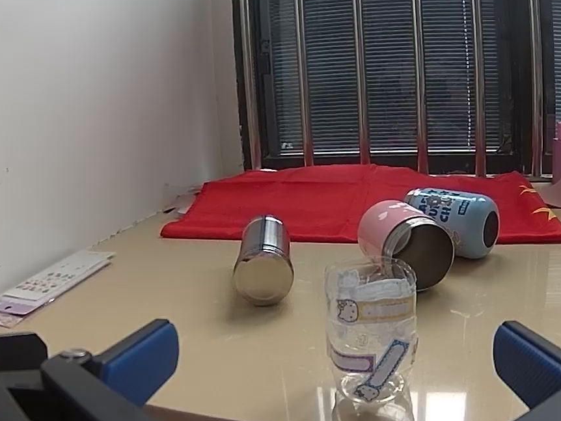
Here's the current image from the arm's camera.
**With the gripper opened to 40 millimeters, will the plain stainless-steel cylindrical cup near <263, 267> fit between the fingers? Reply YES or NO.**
NO

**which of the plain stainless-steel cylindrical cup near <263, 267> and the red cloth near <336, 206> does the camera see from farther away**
The red cloth

